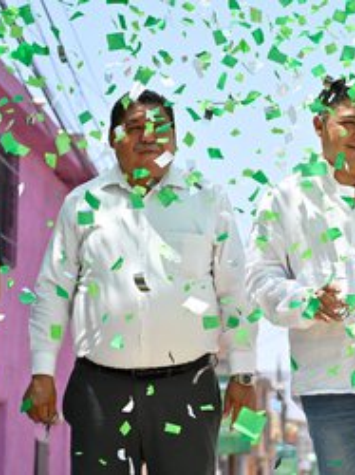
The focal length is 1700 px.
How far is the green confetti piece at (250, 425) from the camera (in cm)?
453.5
